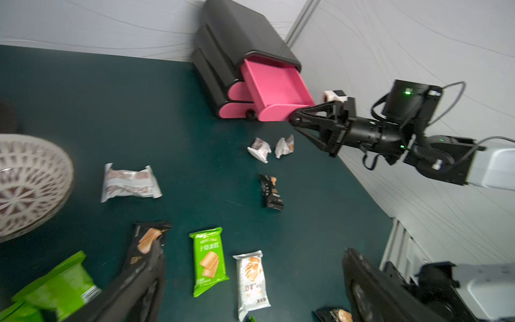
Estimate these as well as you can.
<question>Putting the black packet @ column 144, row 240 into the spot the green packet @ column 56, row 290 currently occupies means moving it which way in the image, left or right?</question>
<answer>left</answer>
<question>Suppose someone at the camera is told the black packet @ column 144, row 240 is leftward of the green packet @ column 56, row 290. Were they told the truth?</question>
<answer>no</answer>
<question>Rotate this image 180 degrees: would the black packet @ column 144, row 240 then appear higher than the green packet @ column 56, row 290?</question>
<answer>no</answer>
